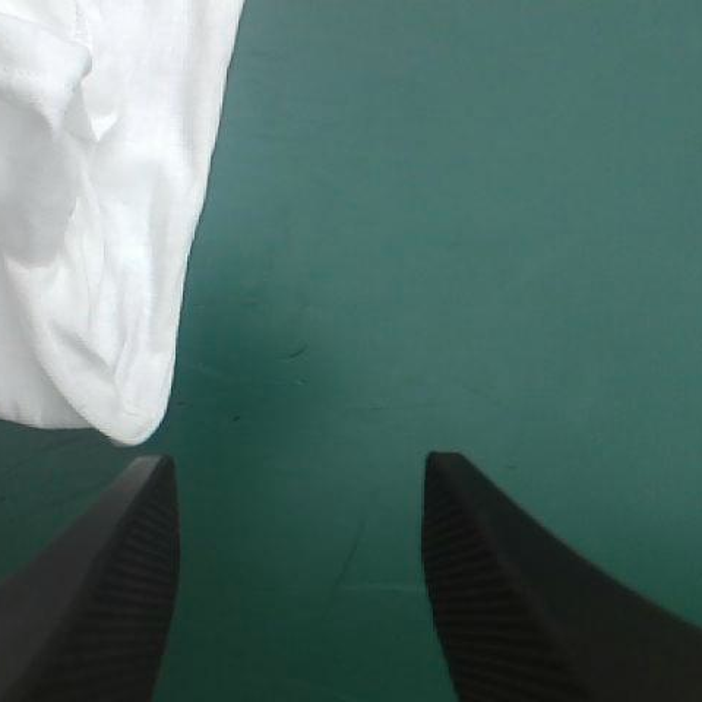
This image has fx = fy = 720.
### The cloth at pixel <15, 146>: lateral and vertical shift needed to align the TCP in inches?
Left: 3 inches and up: 2 inches.

### Going 7 inches along the direction the fingers point: short of the cloth at pixel <15, 146> still?
No.

